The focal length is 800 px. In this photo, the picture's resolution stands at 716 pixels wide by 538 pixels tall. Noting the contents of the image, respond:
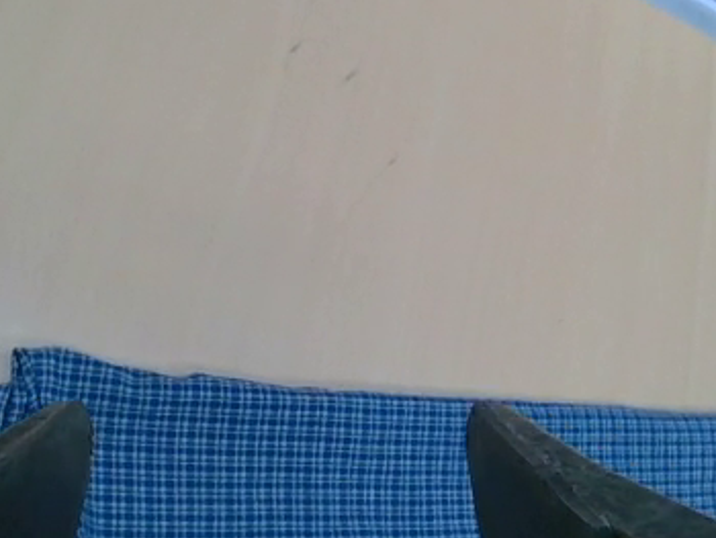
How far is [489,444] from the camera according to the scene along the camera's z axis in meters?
0.133

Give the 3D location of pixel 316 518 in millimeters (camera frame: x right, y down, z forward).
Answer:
(-19, 115, 360)

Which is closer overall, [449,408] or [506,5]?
[449,408]

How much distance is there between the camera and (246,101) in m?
0.419

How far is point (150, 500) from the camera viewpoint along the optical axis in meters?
0.330

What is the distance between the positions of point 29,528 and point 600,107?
48.2 centimetres

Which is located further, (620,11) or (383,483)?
(620,11)

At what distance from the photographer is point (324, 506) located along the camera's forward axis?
1.191ft

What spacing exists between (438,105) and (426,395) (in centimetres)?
17.0

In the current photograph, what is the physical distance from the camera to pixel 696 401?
486 millimetres

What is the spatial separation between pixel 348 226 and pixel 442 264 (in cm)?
5.7

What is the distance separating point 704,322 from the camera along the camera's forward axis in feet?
1.670

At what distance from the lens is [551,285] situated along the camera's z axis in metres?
0.466

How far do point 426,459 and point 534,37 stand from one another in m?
0.281

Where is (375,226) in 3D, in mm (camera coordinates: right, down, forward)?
(9, -22, 429)

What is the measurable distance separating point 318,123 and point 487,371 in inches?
6.30

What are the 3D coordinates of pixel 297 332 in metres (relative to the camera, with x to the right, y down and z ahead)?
(-0.030, 0.031, 0.392)

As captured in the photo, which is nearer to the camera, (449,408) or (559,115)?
(449,408)

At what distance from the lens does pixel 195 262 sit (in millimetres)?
380

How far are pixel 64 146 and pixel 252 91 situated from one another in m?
0.103

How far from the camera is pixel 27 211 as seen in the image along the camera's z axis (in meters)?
0.354
